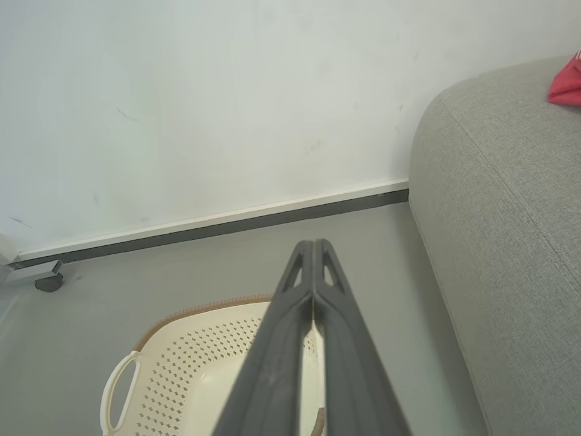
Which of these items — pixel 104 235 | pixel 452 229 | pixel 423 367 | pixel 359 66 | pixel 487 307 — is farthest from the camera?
pixel 104 235

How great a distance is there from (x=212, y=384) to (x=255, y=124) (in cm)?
49.0

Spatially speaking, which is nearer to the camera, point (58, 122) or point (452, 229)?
point (452, 229)

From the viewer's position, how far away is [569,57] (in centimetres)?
35.6

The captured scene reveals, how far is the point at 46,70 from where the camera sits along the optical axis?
0.571m

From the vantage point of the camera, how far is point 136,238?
0.849m

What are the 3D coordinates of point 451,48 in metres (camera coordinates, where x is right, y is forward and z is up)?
(0.283, 0.491, 0.300)

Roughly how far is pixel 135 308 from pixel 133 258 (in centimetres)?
18.7

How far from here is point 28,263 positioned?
0.899 m

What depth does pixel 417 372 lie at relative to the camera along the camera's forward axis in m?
0.441

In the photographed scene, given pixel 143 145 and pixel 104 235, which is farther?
pixel 104 235

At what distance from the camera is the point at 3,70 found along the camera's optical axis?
0.574m

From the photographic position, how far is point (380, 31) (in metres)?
0.487

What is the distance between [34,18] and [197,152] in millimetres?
334

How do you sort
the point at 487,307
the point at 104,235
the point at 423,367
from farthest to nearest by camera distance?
the point at 104,235
the point at 423,367
the point at 487,307

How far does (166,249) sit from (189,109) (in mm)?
415

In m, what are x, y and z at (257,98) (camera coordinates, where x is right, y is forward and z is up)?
(-0.062, 0.579, 0.229)

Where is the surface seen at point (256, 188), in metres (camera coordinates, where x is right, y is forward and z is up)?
(-0.079, 0.723, 0.071)

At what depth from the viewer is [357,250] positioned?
0.650 m

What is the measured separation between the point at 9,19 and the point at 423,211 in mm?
759

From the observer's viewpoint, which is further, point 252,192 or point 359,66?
point 252,192

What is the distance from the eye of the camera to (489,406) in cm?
28.6

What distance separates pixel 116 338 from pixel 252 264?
1.063 feet
